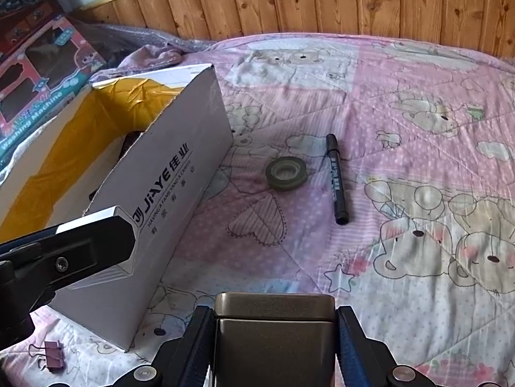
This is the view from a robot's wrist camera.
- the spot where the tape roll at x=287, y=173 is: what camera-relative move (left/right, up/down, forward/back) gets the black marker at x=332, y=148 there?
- Left: 5.4 cm, down: 3.1 cm, back: 0.1 cm
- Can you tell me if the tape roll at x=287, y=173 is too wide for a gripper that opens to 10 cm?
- No
